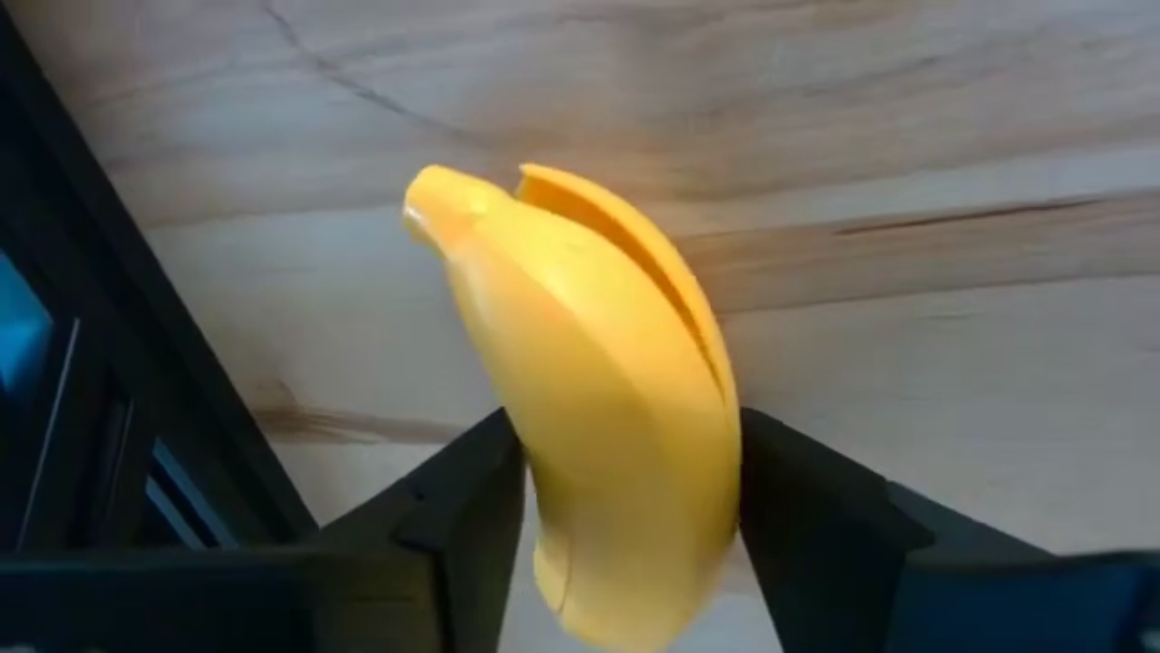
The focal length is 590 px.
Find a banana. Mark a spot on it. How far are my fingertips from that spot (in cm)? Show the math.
Where the fingertips would meet: at (639, 434), depth ≈ 11.0 cm
Banana: at (593, 332), depth ≈ 7.7 cm
Forward = object depth − fingertip depth = 7.7 − 11.0 = -3.3 cm
Right of the fingertips ≈ -0.9 cm
Down from the fingertips ≈ -1.9 cm
Straight-line distance = √(forward² + right² + down²) = √((-3.3)² + (-0.9)² + (-1.9)²) = 3.9 cm
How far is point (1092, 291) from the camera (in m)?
0.080
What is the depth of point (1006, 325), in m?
0.085
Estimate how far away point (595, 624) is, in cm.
10.2
